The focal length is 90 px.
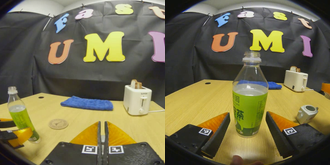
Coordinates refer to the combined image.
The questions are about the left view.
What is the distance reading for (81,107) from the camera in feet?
1.748

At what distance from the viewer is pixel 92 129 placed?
11.1 centimetres

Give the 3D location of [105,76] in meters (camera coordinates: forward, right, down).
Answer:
(0.652, 0.180, -0.051)

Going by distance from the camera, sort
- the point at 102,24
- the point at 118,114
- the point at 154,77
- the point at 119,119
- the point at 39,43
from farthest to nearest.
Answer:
1. the point at 39,43
2. the point at 102,24
3. the point at 154,77
4. the point at 118,114
5. the point at 119,119

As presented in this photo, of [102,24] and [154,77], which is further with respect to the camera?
[102,24]

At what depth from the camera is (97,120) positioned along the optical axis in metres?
0.384

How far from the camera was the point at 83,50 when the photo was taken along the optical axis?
29.06 inches

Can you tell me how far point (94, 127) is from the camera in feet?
0.388

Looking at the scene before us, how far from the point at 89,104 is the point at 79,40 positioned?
66.2cm

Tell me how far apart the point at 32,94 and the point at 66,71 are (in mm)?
642

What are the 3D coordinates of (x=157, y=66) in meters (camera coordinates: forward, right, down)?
(0.446, 0.531, -0.139)

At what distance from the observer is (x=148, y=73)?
495mm

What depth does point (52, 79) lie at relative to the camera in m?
0.886

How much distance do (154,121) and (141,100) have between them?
0.151 m

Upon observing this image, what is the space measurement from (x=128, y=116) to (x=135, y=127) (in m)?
0.114

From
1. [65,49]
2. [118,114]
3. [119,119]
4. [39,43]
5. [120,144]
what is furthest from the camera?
[39,43]

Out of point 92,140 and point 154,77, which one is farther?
point 154,77

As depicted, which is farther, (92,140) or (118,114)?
(118,114)

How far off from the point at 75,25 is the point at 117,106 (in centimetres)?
100.0

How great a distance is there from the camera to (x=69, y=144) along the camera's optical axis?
0.070m

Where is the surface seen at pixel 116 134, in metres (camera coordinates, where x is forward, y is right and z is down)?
(0.090, 0.040, 0.078)

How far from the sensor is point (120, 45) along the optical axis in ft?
1.900

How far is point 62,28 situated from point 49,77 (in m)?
0.684
